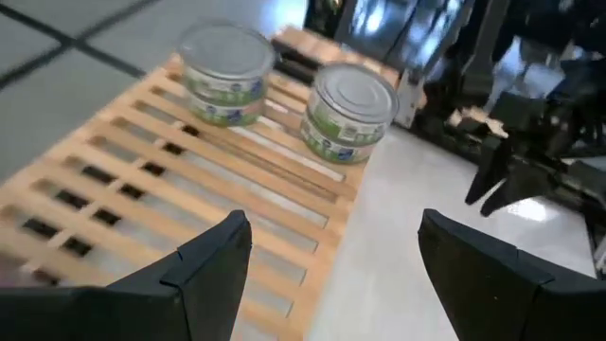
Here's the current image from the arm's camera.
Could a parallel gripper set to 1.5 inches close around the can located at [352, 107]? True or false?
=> false
